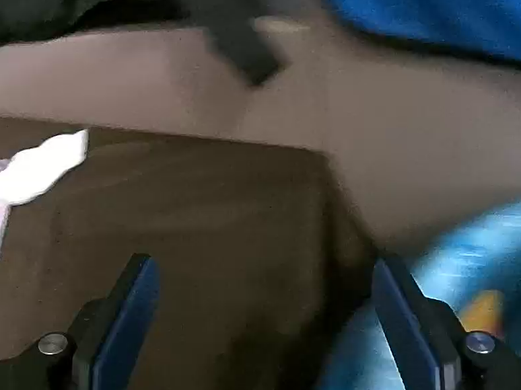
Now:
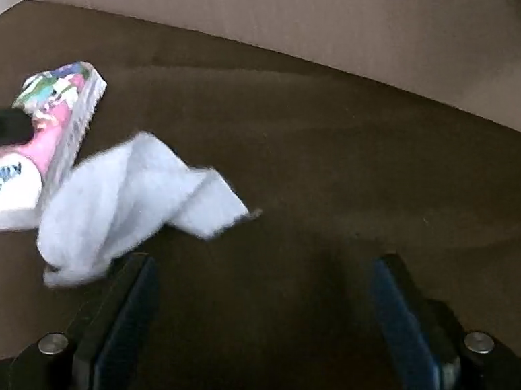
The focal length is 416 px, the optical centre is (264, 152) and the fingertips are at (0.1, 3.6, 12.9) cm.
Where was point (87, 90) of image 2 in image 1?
[7, 176]
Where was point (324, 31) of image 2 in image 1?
[149, 109]
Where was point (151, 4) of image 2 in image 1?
[43, 108]
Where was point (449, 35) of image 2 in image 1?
[211, 94]
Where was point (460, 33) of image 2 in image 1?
[216, 91]
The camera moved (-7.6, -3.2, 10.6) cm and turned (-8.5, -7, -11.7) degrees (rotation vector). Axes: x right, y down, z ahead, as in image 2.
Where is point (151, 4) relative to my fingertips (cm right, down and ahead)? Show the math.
Same point in image 1: (43, 108)
Lens distortion: too large to triangulate
Estimated depth ≈ 31.0 cm
Right of the camera ≈ -9.1 cm
Down from the camera ≈ -11.9 cm
Offset = (right, down, depth) - fingertips = (-9.1, -11.9, 31.0) - (0.1, 3.6, 12.9) = (-9.2, -15.5, 18.1) cm
Between the fingers? no
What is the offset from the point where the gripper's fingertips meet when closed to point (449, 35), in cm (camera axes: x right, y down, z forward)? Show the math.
Same point in image 1: (211, 94)
Lens distortion: too large to triangulate
Estimated depth ≈ 17.6 cm
Right of the camera ≈ 8.7 cm
Down from the camera ≈ -5.5 cm
Offset = (right, down, depth) - fingertips = (8.7, -5.5, 17.6) - (0.1, 3.6, 12.9) = (8.6, -9.1, 4.7) cm
Between the fingers? no
